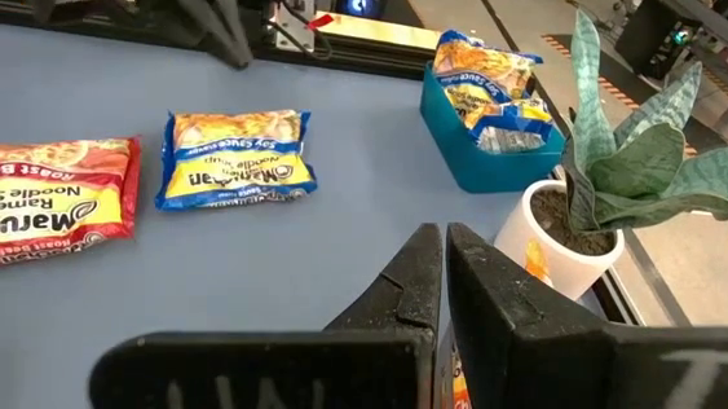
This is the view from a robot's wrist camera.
[request] What's the camera depth reading for the yellow-and-blue Maruchan packet in cm? Return JSON.
[reply] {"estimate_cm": 38.8}
[request] narrower than 20 centimeters, the yellow-and-blue Maruchan packet? Return JSON.
[reply] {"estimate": true}
